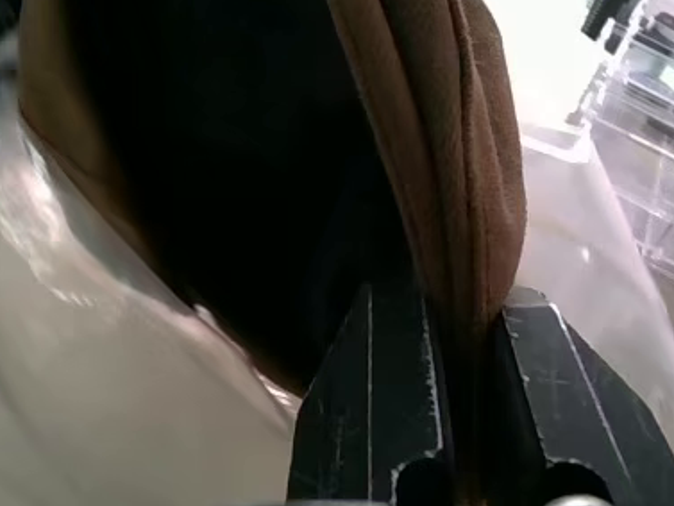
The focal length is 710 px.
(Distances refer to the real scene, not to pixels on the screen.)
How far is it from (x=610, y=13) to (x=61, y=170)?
736 mm

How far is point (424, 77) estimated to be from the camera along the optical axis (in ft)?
0.257

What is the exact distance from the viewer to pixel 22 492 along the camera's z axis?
22.7 cm

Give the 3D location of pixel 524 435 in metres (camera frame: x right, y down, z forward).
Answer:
(0.018, 0.017, 0.065)

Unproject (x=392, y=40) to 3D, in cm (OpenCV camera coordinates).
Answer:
(0.6, -2.4, 7.9)

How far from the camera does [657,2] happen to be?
2.346 ft

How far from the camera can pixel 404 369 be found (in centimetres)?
7.0

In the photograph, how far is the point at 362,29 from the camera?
7.9 cm

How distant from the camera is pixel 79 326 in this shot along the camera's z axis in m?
0.280

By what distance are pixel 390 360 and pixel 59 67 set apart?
4.66 inches

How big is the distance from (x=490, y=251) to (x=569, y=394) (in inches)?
0.75

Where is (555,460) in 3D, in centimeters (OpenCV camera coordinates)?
(2.0, 1.9, 6.2)

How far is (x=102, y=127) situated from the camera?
15.7 cm

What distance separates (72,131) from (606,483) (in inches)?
5.31

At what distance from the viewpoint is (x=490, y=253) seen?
7.9 centimetres

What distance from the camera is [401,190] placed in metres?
0.079

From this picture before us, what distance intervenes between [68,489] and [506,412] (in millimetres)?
201
